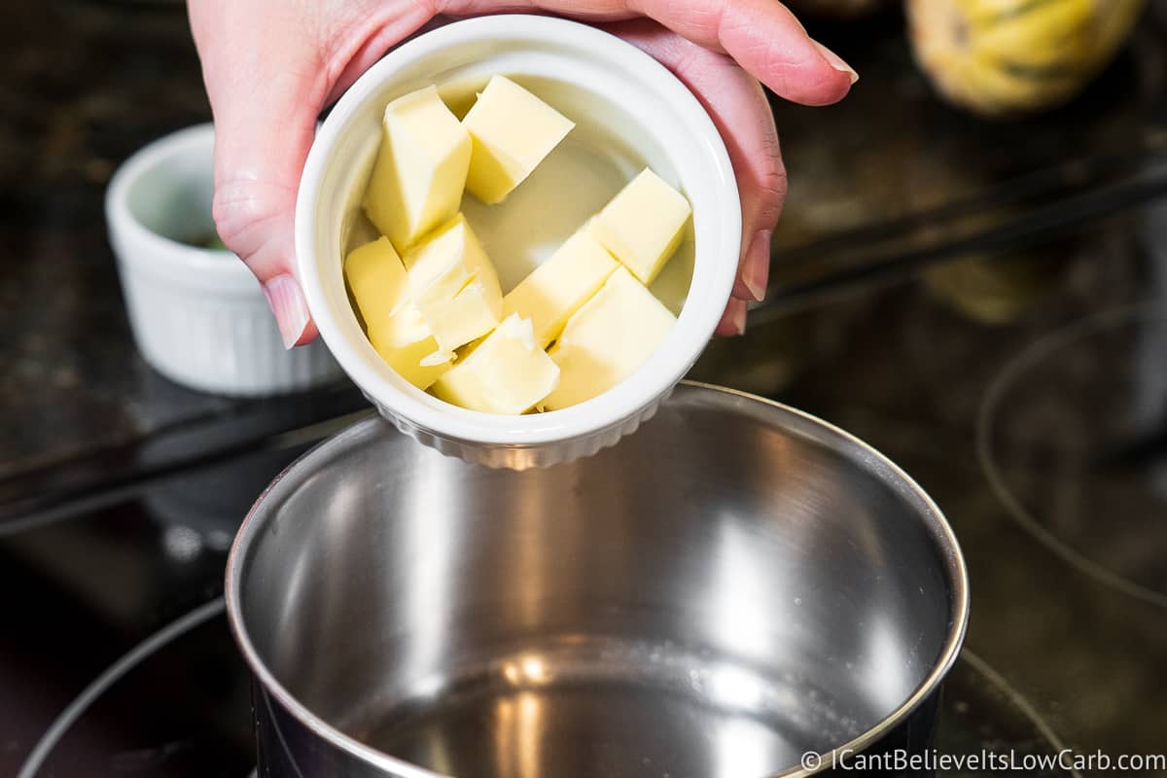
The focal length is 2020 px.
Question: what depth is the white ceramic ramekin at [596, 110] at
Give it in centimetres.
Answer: About 42.3 centimetres.

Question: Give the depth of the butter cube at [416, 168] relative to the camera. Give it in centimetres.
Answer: About 40.3 centimetres.

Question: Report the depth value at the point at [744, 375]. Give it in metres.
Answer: About 0.544 metres.

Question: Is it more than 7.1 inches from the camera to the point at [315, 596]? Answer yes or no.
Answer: Yes.

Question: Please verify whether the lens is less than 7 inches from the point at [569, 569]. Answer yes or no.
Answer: No.

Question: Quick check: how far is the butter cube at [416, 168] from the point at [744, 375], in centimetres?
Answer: About 16.5 centimetres.

